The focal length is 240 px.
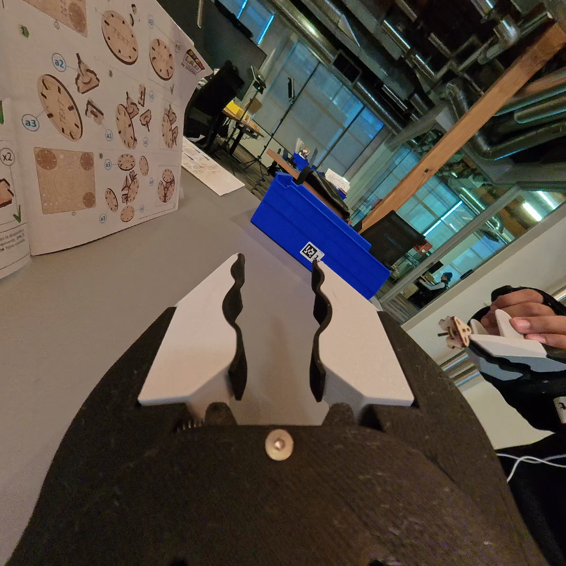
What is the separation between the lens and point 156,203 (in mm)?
256

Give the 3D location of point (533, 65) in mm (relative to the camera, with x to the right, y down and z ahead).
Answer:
(2146, -1866, 2032)

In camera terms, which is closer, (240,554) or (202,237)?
(240,554)

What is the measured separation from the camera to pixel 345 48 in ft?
15.873

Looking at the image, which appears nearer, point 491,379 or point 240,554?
point 240,554

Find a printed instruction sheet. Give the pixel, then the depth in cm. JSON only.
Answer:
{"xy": [92, 122], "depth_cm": 15.4}

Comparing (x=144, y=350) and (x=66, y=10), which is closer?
(x=144, y=350)

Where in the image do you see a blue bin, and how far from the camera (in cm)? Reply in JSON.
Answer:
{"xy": [309, 233], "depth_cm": 44.5}

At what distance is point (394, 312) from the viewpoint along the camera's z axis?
3973mm

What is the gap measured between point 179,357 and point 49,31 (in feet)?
0.570

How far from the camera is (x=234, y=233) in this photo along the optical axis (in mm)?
377

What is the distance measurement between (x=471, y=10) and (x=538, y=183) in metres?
2.080

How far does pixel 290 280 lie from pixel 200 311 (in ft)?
0.973

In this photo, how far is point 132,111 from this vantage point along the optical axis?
0.608 feet

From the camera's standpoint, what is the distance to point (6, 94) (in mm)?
108

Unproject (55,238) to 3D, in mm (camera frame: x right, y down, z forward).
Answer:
(-148, -29, 154)

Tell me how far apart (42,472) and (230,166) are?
4297 millimetres

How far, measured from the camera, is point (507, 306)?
287mm

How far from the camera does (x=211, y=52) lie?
15.013 feet

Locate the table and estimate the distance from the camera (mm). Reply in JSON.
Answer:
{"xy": [122, 291], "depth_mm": 171}
